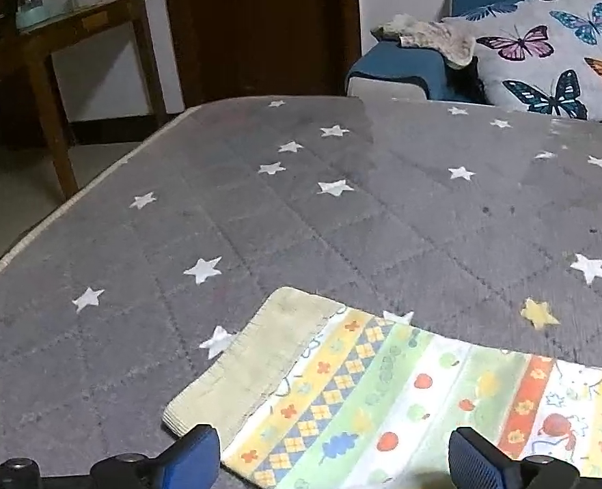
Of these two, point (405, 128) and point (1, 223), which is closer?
point (405, 128)

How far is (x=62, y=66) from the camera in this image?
94.44 inches

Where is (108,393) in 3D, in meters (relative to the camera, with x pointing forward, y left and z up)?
(0.234, 0.097, -0.072)

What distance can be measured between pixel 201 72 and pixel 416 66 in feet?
4.487

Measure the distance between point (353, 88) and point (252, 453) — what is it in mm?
1107

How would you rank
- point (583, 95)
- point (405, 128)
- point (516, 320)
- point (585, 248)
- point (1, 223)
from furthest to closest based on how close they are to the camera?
point (1, 223)
point (583, 95)
point (405, 128)
point (585, 248)
point (516, 320)

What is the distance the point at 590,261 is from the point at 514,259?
5.1 centimetres

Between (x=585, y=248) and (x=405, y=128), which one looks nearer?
(x=585, y=248)

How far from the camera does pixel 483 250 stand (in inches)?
11.72

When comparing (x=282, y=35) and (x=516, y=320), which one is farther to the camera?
(x=282, y=35)

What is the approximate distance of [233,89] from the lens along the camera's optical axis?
7.812 ft

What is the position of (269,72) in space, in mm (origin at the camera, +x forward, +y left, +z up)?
(2281, 152, 802)

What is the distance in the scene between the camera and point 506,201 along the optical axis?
34.6 cm

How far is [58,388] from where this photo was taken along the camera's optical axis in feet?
0.792

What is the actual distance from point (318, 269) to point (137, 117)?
240.1cm

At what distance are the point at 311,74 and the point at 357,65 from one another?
1068 mm

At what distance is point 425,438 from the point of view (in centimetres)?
18.7

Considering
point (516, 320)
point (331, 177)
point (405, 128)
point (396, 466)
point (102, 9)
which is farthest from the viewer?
point (102, 9)

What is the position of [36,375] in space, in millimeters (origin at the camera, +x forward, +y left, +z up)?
(251, 149, -68)

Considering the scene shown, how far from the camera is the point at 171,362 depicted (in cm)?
24.9

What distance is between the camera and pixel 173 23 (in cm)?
211.9

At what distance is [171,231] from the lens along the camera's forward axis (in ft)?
1.179

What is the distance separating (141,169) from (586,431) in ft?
1.388
